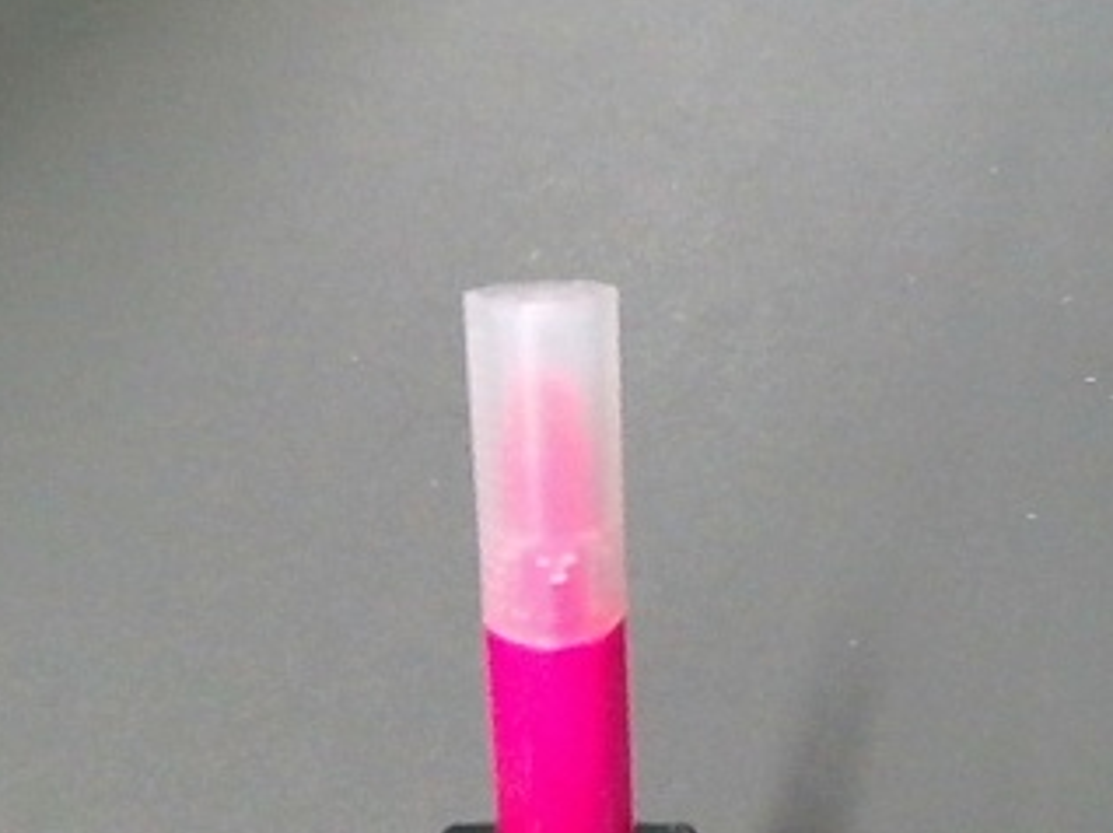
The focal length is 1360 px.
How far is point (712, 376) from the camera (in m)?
0.359
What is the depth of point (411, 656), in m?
0.307
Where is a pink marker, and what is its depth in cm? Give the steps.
Position in the image: (544, 337)
Edge pixels: (497, 783), (627, 780)
Size in pixels = √((627 − 497)² + (783 − 780)²) = 130 px
True size ≈ 1.4 cm
Depth = focal length × true size ÷ size in pixels = 1360 × 1.4 ÷ 130 = 14.6 cm
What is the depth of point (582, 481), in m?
0.139
